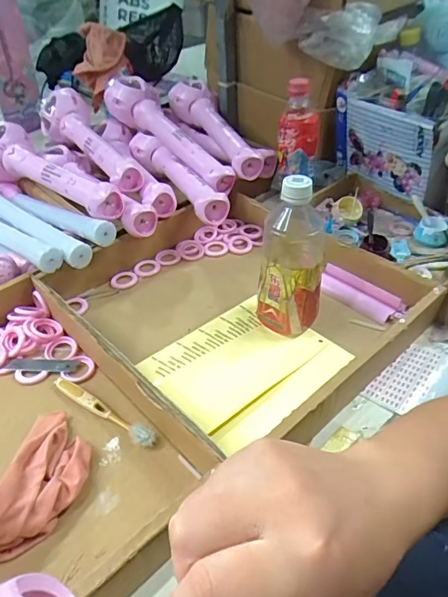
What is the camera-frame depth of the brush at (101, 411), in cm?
46.9
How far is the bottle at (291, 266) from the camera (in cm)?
51.4
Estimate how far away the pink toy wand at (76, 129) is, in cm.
75.1
